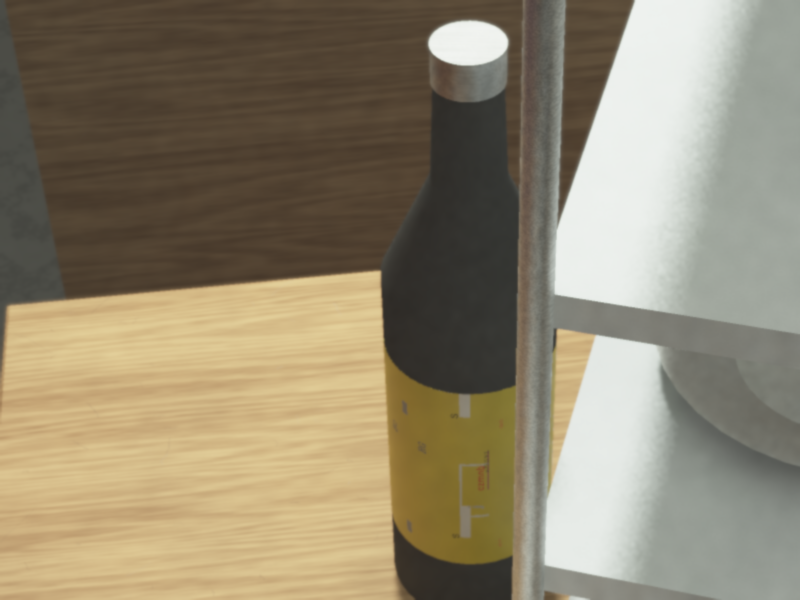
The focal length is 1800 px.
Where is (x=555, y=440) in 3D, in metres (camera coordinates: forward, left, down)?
(0.945, -0.082, 0.074)

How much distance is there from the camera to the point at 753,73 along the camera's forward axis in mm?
685

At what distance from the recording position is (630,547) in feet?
2.265

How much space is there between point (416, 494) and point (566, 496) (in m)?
0.120

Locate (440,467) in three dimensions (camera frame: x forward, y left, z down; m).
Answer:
(0.793, -0.018, 0.074)

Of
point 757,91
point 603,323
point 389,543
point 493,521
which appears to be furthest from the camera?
point 389,543

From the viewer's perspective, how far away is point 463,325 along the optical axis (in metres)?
0.735

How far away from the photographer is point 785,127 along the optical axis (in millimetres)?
659

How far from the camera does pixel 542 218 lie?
0.567m

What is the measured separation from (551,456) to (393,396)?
0.282 ft

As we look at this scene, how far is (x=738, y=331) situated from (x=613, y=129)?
0.365 ft

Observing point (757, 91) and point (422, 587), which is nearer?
point (757, 91)

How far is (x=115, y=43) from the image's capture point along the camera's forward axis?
49.22 inches

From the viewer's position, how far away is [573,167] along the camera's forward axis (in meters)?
1.367

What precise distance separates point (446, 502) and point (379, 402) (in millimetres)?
169

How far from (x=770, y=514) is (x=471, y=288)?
148 mm

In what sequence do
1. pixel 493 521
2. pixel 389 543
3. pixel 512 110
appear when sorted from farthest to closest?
pixel 512 110 > pixel 389 543 > pixel 493 521

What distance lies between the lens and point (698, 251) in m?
0.608

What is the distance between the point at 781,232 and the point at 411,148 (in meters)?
0.740

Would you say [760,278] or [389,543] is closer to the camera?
[760,278]

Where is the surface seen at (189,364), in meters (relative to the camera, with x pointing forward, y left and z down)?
(0.996, 0.116, 0.036)

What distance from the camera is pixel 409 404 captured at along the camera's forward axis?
77.9 cm
